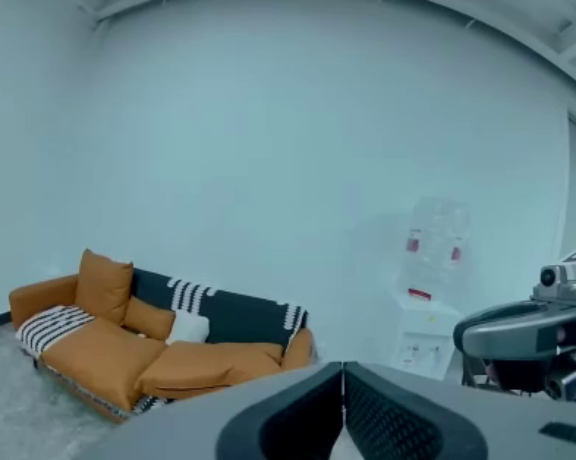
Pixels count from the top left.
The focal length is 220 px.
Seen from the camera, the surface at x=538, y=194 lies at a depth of 870mm.
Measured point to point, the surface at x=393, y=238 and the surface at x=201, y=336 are 1173mm apart.
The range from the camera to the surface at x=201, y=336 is 1130mm.
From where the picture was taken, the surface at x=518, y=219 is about 909mm away.
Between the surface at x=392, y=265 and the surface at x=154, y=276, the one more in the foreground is the surface at x=392, y=265.
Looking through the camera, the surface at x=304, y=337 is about 1057mm away.
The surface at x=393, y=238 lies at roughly 1082mm from the camera.
